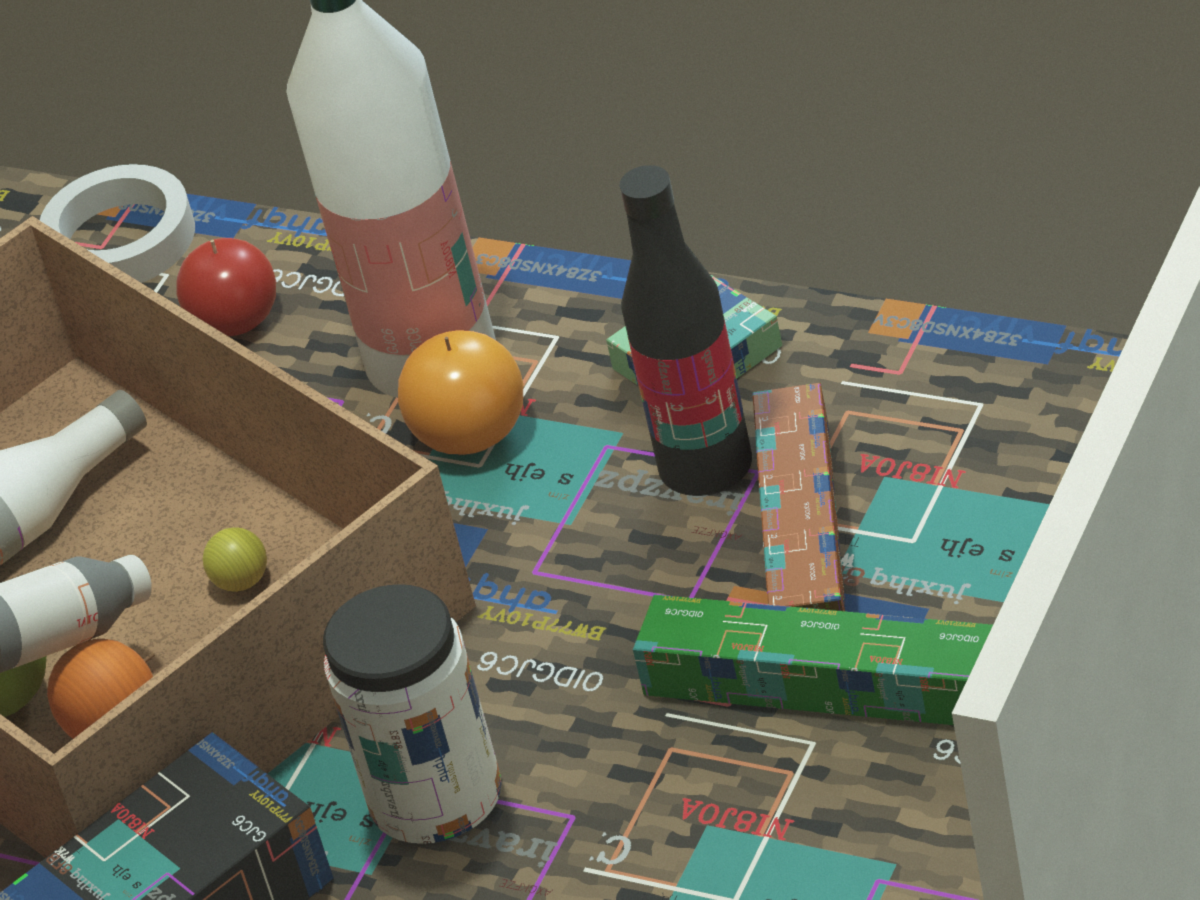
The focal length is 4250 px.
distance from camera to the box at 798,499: 2.58 meters
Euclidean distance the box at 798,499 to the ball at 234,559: 0.35 meters
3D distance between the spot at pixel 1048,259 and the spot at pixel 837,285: 0.21 meters
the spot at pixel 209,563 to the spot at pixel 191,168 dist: 1.86 meters
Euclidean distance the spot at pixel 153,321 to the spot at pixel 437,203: 0.20 meters
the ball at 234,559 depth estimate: 2.62 meters
